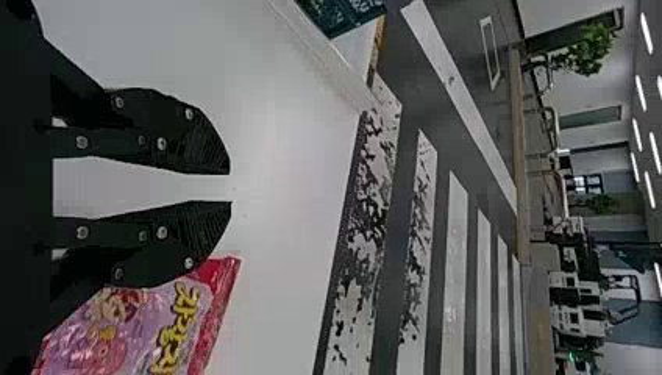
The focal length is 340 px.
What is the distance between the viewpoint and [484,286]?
379.5cm

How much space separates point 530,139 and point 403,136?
568.9 centimetres

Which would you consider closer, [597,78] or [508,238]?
[508,238]

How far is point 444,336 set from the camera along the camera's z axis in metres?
2.714

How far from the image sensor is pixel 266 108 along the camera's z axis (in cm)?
42.8

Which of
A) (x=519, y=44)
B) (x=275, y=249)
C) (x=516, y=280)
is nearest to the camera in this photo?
(x=275, y=249)

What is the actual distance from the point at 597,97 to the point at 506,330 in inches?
390.97

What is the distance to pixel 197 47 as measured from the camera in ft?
1.185

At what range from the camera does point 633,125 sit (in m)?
10.998

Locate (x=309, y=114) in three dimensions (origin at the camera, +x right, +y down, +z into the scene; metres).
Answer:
(-0.039, -0.104, 0.497)

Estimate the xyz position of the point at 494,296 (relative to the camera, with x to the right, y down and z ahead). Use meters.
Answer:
(1.905, 1.330, 4.073)

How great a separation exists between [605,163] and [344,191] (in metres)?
15.747

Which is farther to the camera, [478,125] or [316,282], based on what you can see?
[478,125]

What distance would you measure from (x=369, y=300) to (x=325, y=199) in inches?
61.68

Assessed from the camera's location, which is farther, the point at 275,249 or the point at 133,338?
the point at 275,249

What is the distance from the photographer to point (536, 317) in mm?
5904

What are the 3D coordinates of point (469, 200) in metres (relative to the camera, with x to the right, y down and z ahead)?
(1.446, 0.161, 3.686)

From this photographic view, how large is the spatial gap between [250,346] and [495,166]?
5182 mm

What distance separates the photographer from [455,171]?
11.180ft

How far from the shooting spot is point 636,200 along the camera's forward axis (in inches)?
457.38

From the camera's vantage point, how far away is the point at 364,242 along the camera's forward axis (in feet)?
6.394

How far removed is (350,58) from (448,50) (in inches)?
140.83

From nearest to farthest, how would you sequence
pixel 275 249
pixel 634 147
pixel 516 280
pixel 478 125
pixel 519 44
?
pixel 275 249, pixel 478 125, pixel 516 280, pixel 519 44, pixel 634 147
